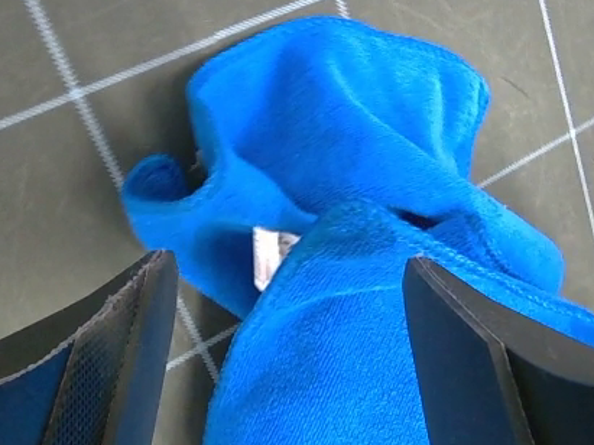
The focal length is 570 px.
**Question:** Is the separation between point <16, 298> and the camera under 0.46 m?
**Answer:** yes

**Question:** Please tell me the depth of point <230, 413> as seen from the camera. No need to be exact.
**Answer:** 0.20 m

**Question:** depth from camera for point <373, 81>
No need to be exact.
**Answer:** 0.22 m

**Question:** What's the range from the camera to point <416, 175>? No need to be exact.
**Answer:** 0.20 m

